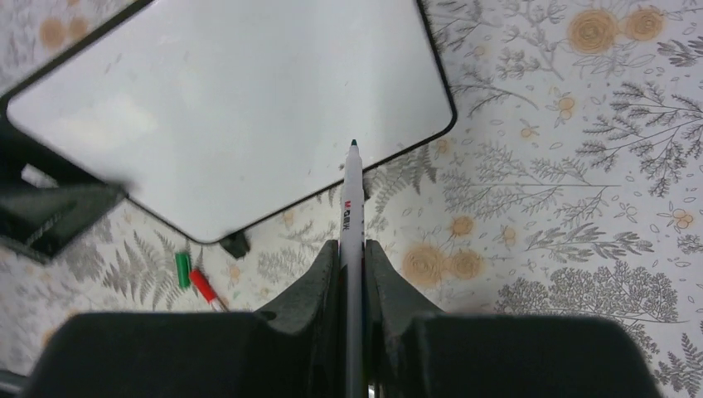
Tell me if the pen located at (351, 186) is farther away than the surface at (412, 308). Answer in JSON. -> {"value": true}
Can you tell how far the surface at (665, 152) is from the camera? Report lengths in cm. Answer in JSON. -> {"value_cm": 31.2}
Let me know the depth of the surface at (34, 296). Report lengths in cm. Answer in JSON. -> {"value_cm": 48.0}
